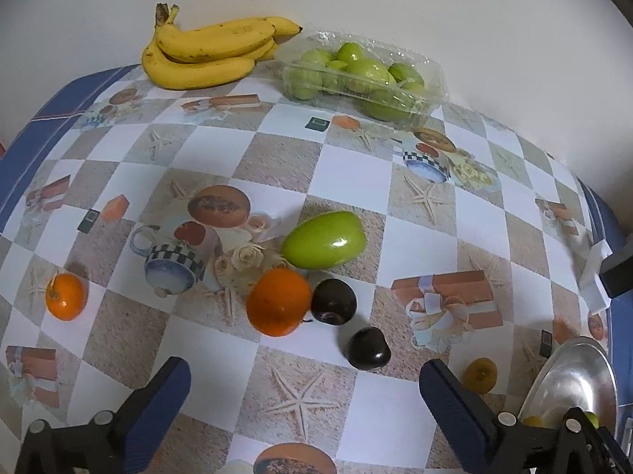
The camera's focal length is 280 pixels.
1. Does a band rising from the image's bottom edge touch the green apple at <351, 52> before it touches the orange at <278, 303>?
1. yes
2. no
2
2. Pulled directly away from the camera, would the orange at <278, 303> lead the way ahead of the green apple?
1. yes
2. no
2
